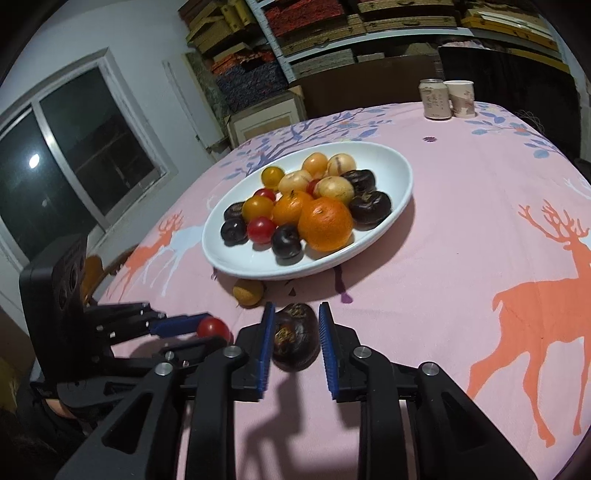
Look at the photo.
Give me the depth of the spot at pixel (473, 124).
Answer: About 11.6in.
Which is closer: the spot at pixel (154, 123), the spot at pixel (285, 360)?
Answer: The spot at pixel (285, 360).
Could you estimate how much farther the spot at pixel (244, 147) is from the camera than the spot at pixel (448, 372)?
Answer: About 22.3in.
How much more depth does the spot at pixel (208, 135) have than the spot at pixel (148, 148)?
Answer: About 11.5in.
